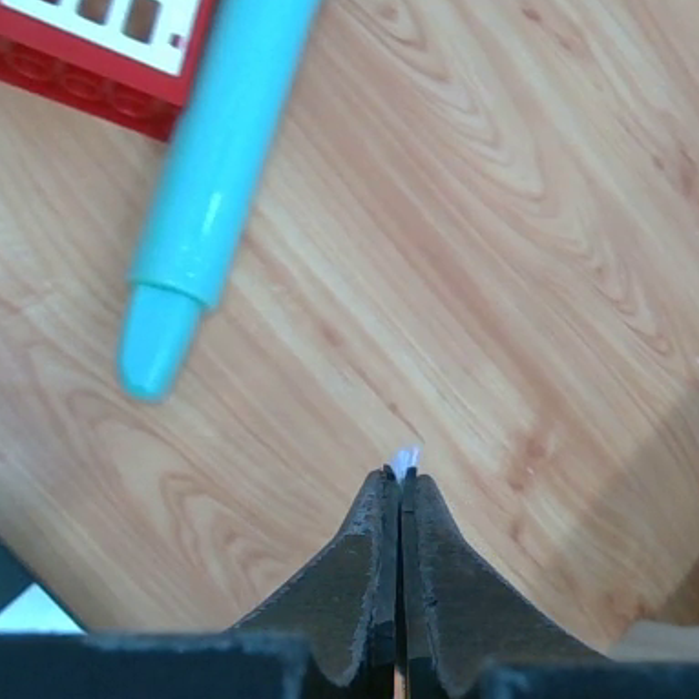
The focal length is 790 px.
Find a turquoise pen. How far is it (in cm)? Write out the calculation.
Position in the image: (225, 174)
Edge pixels: (169, 151), (258, 183)
Apparent span = √((258 − 169)² + (183 − 151)²) = 95 px
Actual span ≈ 3.1 cm
Distance = focal length × actual span ÷ apparent span = 790 × 3.1 ÷ 95 = 25.8 cm
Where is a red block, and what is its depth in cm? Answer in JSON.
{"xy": [90, 22], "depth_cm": 24.8}
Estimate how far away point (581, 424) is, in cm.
35.9
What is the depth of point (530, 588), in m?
0.337
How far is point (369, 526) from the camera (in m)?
0.113
